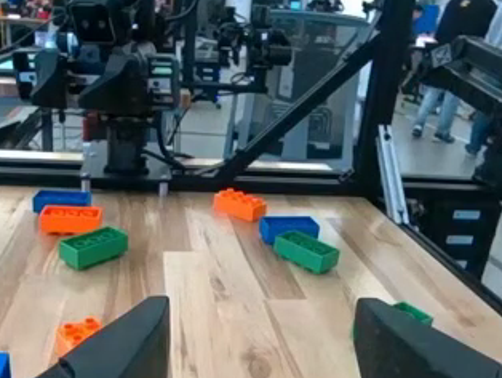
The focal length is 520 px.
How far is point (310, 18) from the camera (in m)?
2.777
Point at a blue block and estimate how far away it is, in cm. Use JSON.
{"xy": [275, 226], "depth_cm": 59.6}
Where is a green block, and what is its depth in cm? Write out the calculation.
Pixel: (310, 253)
Opposite edges: (277, 238), (334, 265)
Span in the image = √((334 − 277)² + (265 − 238)²) = 63 px
Real span ≈ 6.8 cm
Depth = focal length × real span ÷ span in the image = 520 × 6.8 ÷ 63 = 56.1 cm
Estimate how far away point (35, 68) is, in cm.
55.0
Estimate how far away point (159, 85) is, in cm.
56.7
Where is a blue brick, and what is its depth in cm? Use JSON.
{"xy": [48, 197], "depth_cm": 63.7}
